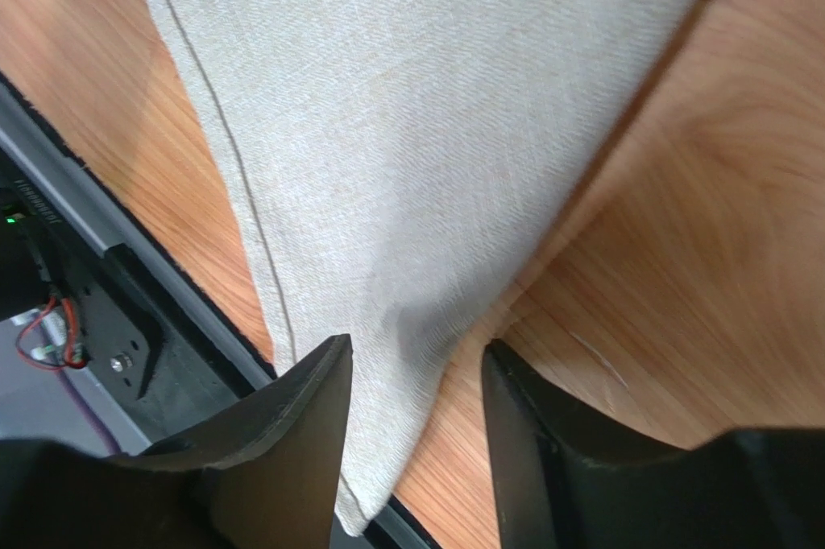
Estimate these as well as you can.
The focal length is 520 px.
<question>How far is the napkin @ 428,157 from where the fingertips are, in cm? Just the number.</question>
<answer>5.3</answer>
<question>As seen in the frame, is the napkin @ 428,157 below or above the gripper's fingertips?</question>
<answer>above</answer>
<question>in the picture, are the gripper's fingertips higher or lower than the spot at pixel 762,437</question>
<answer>higher</answer>
